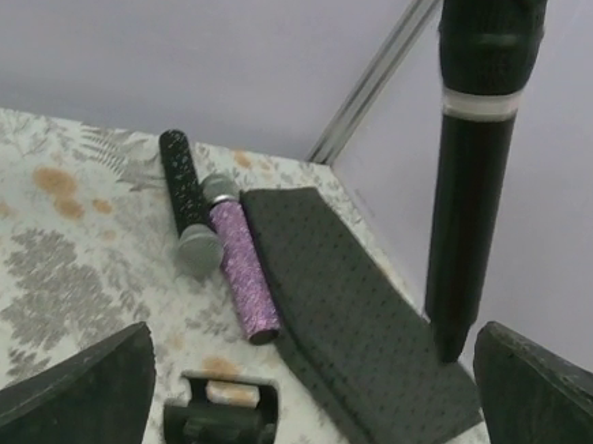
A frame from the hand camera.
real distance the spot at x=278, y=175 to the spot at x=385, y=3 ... 294 mm.
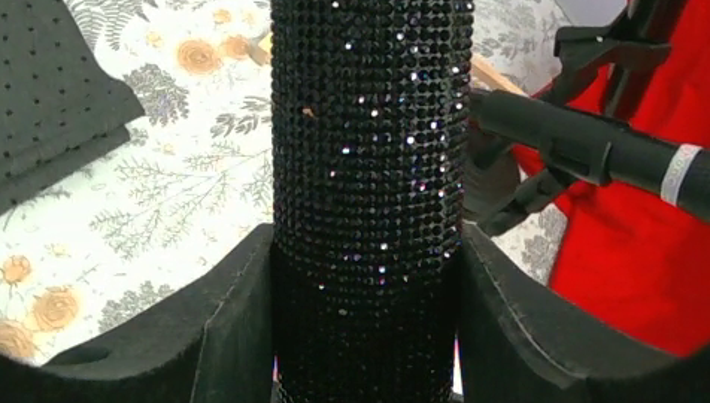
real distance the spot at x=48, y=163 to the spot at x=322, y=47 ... 430 mm.
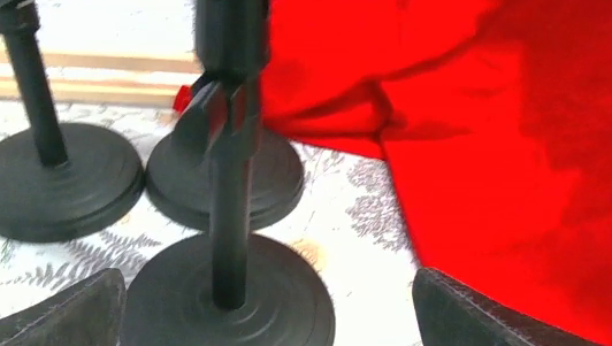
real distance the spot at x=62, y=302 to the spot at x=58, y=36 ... 464 mm.
